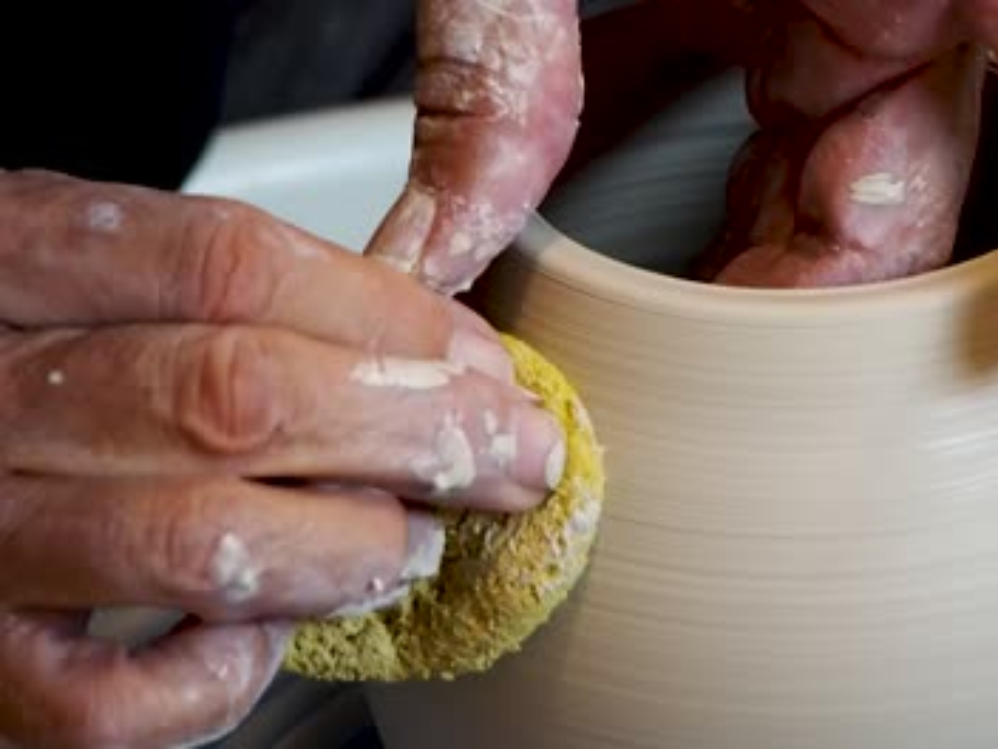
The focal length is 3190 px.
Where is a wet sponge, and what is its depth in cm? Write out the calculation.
Location: (477, 571)
Opposite edges: (372, 679), (599, 446)
Span in pixels = sqrt((599 - 372)**2 + (679 - 446)**2) = 325 px
Actual span ~ 5.2 cm
Depth = focal length * actual span / span in pixels = 3190 * 5.2 / 325 = 51.0 cm
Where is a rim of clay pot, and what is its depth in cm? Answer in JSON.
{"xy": [823, 302], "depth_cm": 51.6}
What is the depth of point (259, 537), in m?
0.479
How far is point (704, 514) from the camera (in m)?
0.515
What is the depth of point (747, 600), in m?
0.513
